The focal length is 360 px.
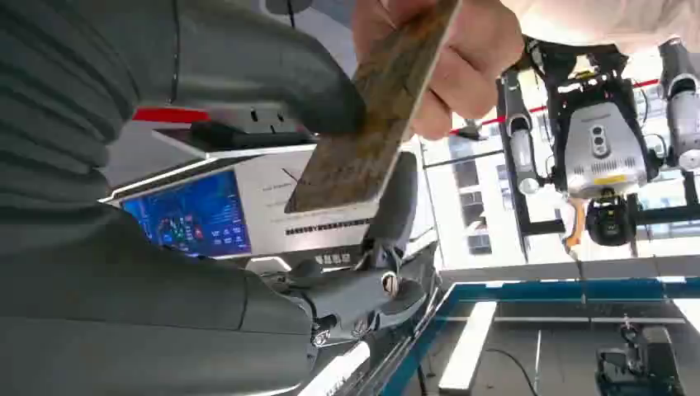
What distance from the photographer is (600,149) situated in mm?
1380

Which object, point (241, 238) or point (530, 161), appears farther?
point (241, 238)

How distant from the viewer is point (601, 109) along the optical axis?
140.0cm

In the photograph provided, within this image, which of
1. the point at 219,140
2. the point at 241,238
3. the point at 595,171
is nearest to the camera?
the point at 219,140

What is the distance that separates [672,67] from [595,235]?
2.291ft

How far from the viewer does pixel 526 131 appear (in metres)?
1.547

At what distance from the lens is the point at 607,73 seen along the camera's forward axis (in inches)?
57.04

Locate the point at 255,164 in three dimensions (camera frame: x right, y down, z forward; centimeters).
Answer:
(-150.7, -57.3, 566.6)

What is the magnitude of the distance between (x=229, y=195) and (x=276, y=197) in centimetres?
90.2

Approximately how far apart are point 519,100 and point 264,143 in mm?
1175

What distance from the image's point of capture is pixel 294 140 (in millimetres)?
1073

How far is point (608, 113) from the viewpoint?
1.386m

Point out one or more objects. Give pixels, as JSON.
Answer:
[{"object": "brown patterned card", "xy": [364, 132]}]

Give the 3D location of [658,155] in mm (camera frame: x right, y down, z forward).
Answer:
(1204, -177, 1383)

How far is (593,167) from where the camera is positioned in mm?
1388

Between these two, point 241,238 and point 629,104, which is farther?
point 241,238

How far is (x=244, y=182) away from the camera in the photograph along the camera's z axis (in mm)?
5769

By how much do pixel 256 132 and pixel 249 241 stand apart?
5145 mm
